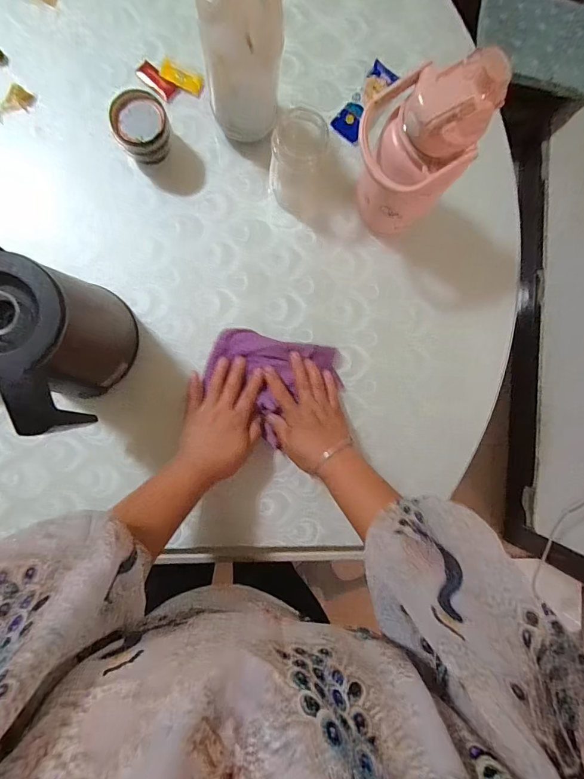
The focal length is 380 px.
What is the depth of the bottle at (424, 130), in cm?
43.2
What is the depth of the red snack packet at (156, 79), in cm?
52.4
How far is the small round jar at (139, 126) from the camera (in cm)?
49.5
